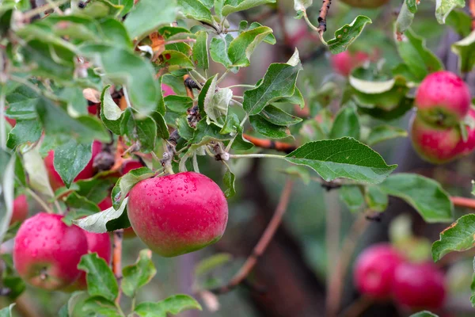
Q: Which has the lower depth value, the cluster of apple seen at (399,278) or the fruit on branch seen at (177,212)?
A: The fruit on branch is closest.
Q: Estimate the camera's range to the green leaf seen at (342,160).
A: Roughly 0.617 m.
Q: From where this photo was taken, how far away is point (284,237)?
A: Roughly 1.276 m.
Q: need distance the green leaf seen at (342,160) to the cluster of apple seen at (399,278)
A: Best guess: 0.581 m.
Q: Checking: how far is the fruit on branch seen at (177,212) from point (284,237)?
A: The distance is about 0.698 m.
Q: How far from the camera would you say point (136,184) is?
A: Roughly 0.605 m from the viewpoint.
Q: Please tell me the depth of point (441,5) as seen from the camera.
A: It's roughly 0.641 m from the lens.
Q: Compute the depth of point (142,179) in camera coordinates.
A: About 0.607 m.
